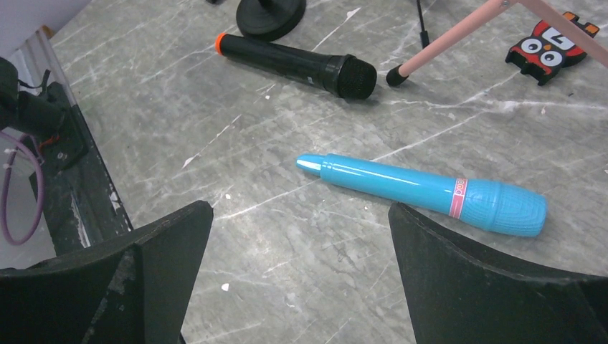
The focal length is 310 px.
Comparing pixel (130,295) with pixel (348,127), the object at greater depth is pixel (348,127).
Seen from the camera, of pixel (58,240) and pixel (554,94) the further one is pixel (58,240).
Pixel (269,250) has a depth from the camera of 350 mm.
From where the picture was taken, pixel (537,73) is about 313 mm away.
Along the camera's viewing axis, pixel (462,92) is 340 mm out.
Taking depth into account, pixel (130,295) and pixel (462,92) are 356 mm apart.
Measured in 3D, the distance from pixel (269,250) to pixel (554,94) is 339 mm.
